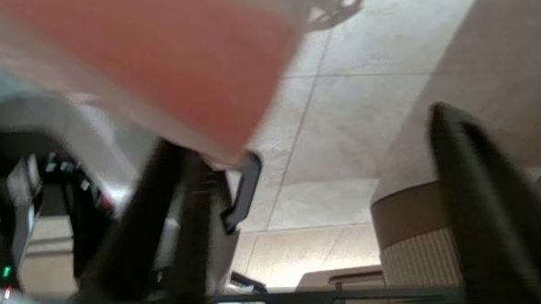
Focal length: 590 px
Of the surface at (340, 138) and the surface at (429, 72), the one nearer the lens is the surface at (429, 72).
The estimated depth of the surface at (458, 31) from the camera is 78.1 centimeters.
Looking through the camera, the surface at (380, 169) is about 111.5 centimeters away.
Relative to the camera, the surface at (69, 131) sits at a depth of 41.7 centimeters.
